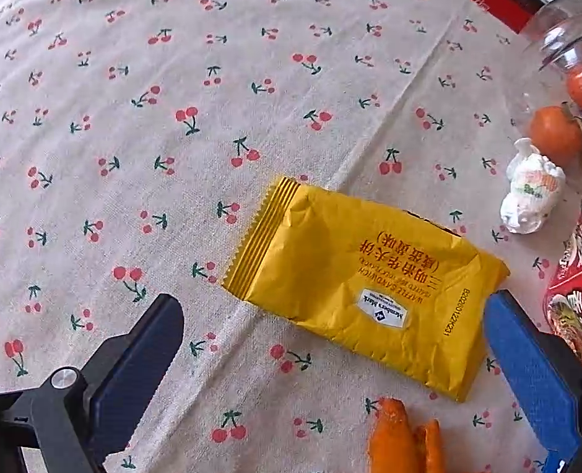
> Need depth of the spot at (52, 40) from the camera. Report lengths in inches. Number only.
7.7
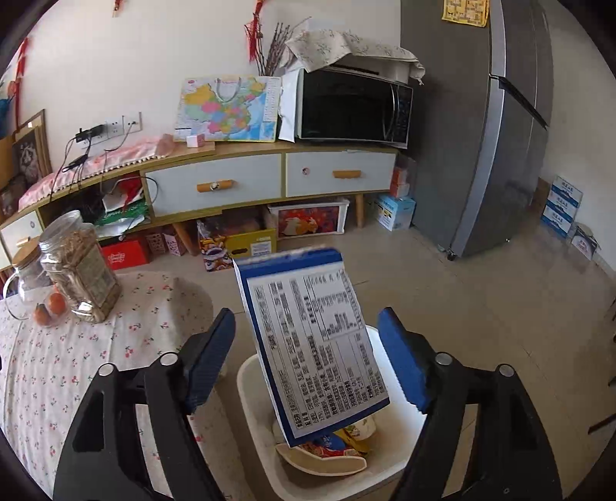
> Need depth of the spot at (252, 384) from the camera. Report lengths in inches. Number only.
11.3
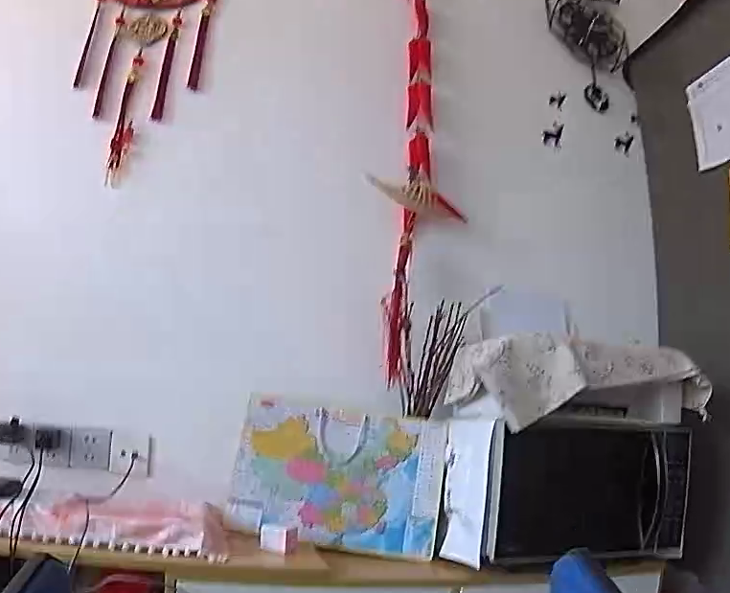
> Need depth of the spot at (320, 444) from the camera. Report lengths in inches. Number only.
45.7
